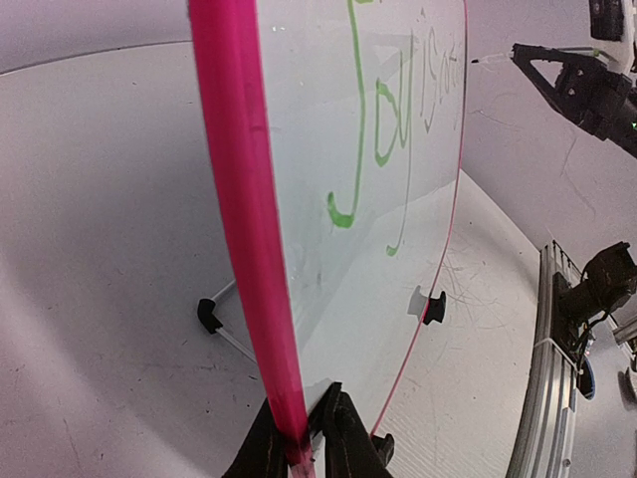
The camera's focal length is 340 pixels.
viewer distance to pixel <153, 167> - 28.9 cm
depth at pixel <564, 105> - 23.5 cm
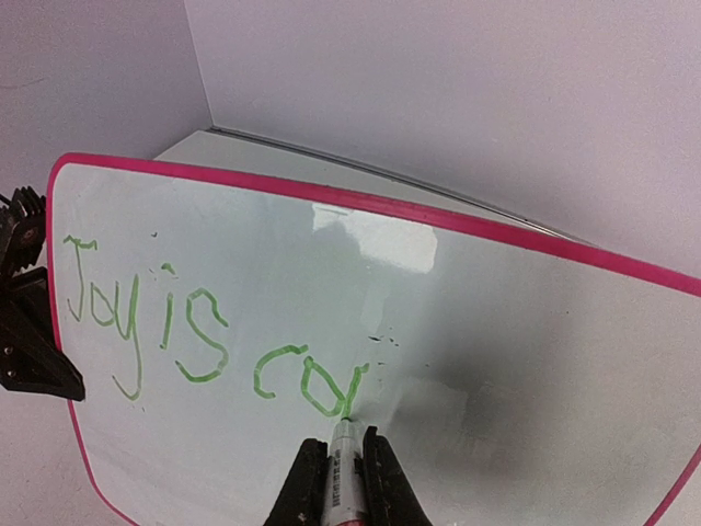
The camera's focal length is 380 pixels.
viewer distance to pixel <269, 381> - 14.8 cm
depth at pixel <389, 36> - 45.2 cm
